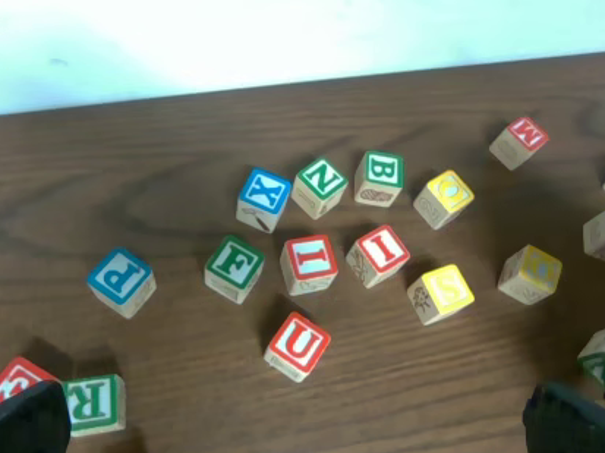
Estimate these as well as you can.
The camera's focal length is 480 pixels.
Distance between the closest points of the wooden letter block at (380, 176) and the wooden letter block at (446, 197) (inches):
0.7
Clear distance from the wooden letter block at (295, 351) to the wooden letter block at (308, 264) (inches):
0.9
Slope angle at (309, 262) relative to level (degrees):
3
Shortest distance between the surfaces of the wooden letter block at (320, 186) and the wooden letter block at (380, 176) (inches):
0.5
